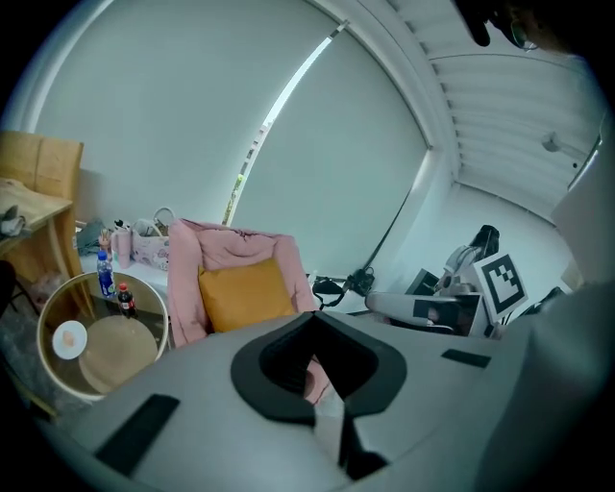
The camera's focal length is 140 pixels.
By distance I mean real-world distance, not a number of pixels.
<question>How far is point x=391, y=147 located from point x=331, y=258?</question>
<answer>~128.4 centimetres</answer>
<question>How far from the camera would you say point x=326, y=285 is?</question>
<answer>~142.4 centimetres</answer>
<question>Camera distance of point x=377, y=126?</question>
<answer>~99.2 centimetres</answer>
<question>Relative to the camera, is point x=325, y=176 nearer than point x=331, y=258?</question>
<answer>yep</answer>
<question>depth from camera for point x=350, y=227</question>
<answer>~139.9 centimetres</answer>
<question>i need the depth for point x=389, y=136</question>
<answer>~109.9 centimetres</answer>
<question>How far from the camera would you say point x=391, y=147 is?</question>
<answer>~116.8 centimetres</answer>
